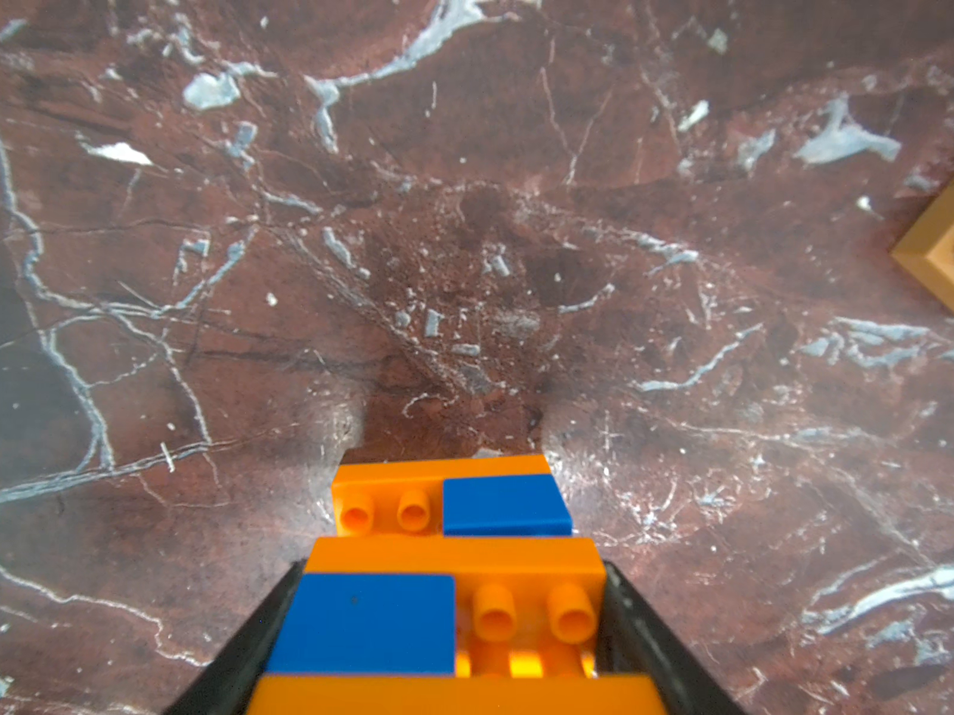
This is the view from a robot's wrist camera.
**If this photo were flipped left-to-right, would the blue square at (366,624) appear to the left or right of the lego at (513,504)?**
right

**If the arm picks up the lego at (513,504) and sets it down on the blue square, is its sideways motion in the image leftward?**
yes

